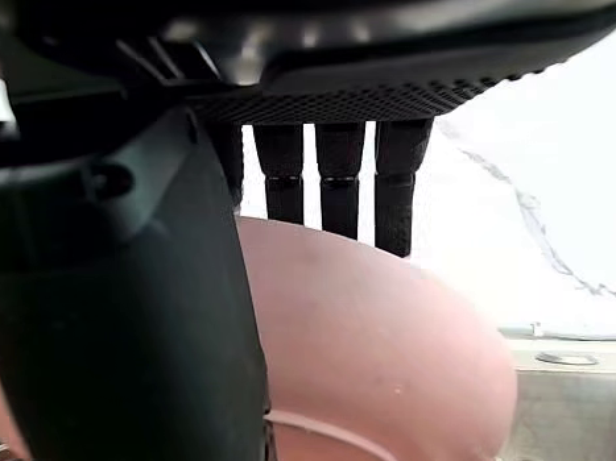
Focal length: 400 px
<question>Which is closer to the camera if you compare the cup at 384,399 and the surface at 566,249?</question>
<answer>The cup at 384,399 is closest.</answer>
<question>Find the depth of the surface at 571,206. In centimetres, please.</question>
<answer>Looks like 35.1 centimetres.</answer>
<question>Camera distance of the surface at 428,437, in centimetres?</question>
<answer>Around 9.3 centimetres.</answer>
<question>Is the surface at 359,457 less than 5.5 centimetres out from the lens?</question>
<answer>no</answer>
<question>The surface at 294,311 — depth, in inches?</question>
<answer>That's 3.3 inches.</answer>
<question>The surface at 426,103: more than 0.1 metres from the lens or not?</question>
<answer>no</answer>
